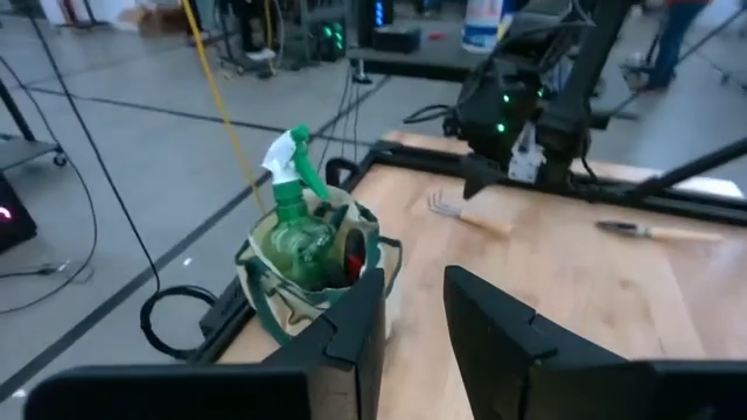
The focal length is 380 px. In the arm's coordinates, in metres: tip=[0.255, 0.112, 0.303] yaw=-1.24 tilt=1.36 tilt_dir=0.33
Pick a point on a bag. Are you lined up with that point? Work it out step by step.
Bag: at (288, 307)
Spot straight below the gripper: below the image
Gap right in the image: about -0.098 m
Gap up in the image: about 0.183 m
Image right, in the arm's axes = (cos(yaw), sin(yaw)) = (cos(-1.24), sin(-1.24)) = (0.325, -0.946)
Image up, in the arm's axes = (-sin(yaw), cos(yaw)) = (0.946, 0.325)
Move = gap right * image right + gap up * image up = -0.098 * (0.325, -0.946) + 0.183 * (0.946, 0.325) = (0.141, 0.152) m
New position = tip + move = (0.255, 0.112) + (0.141, 0.152) = (0.396, 0.264) m
Length of the move = sqrt(0.141^2 + 0.152^2) = 0.207 m
Lined up (within 0.02 m)? 0.207 >= 0.02, so no
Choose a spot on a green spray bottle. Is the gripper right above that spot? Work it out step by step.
Green spray bottle: at (299, 240)
Spot straight below the gripper: below the image
Gap right in the image: about -0.092 m
Gap up in the image: about 0.236 m
Image right, in the arm's axes = (cos(yaw), sin(yaw)) = (cos(-1.24), sin(-1.24)) = (0.325, -0.946)
Image up, in the arm's axes = (-sin(yaw), cos(yaw)) = (0.946, 0.325)
Move = gap right * image right + gap up * image up = -0.092 * (0.325, -0.946) + 0.236 * (0.946, 0.325) = (0.193, 0.164) m
New position = tip + move = (0.255, 0.112) + (0.193, 0.164) = (0.448, 0.276) m
Length of the move = sqrt(0.193^2 + 0.164^2) = 0.253 m
Lined up (within 0.02 m)? 0.253 >= 0.02, so no
